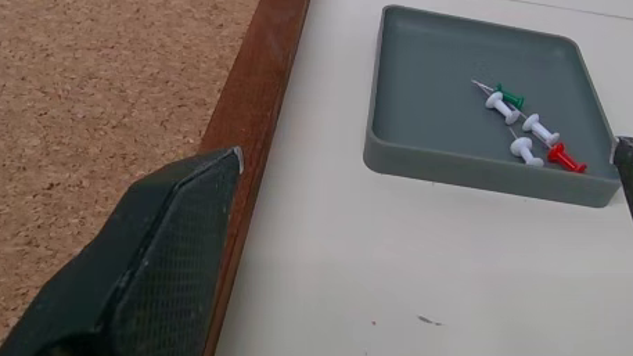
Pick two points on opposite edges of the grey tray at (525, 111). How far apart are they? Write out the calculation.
Physical size: about 9.7 cm
Edge pixels: (372, 86), (609, 125)
Size in the image = sqrt((609 - 372)^2 + (125 - 86)^2) = 240 px
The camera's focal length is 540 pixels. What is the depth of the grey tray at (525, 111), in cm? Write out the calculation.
Depth = focal length * physical size / size in the image = 540 * 9.7 / 240 = 21.8 cm
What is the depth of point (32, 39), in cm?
19.1
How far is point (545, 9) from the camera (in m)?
0.312
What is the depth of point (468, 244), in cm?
16.7
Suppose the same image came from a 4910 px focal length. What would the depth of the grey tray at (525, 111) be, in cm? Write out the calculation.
Depth = focal length * physical size / size in the image = 4910 * 9.7 / 240 = 198.4 cm
